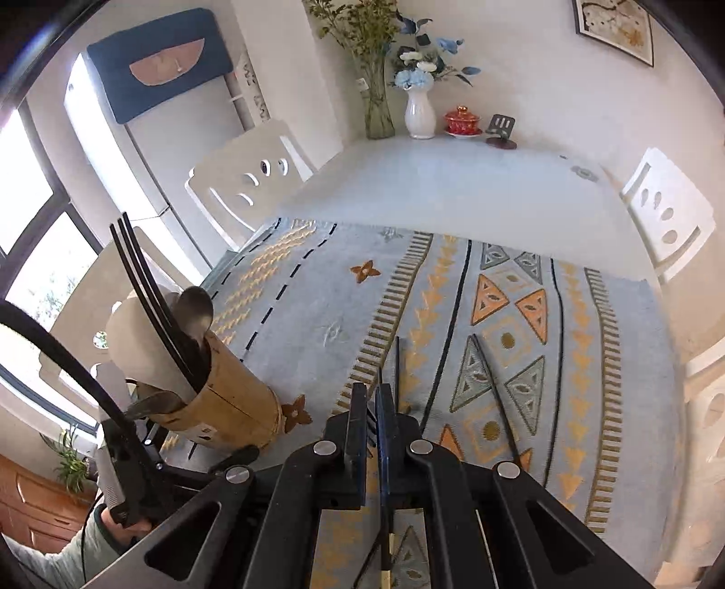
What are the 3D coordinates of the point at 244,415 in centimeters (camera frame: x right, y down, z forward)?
(-9.9, 7.8, 20.7)

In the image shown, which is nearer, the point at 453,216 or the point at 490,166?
the point at 453,216

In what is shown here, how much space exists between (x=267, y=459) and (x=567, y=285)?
416 millimetres

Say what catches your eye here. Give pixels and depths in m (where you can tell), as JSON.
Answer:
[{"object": "cloth", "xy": [316, 290], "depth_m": 0.359}, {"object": "spoon", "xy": [195, 312], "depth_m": 0.174}, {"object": "metal fork", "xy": [379, 385]}, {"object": "red cup", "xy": [461, 120], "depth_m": 0.591}]

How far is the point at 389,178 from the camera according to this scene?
53.8 centimetres

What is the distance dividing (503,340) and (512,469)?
0.234 m

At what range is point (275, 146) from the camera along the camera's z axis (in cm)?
61.3

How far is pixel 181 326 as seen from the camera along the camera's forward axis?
0.167m

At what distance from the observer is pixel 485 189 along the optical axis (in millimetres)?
468

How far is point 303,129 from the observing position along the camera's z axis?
2.285 feet

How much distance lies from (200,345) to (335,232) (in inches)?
12.58

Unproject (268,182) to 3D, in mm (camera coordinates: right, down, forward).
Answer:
(-246, -355, 623)

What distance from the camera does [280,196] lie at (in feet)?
2.153

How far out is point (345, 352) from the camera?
29.8 cm

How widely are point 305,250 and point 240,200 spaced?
0.304 m

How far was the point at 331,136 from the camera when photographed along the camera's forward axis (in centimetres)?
69.1

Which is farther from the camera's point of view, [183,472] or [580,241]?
[580,241]

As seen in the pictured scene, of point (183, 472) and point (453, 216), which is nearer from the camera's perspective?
point (183, 472)
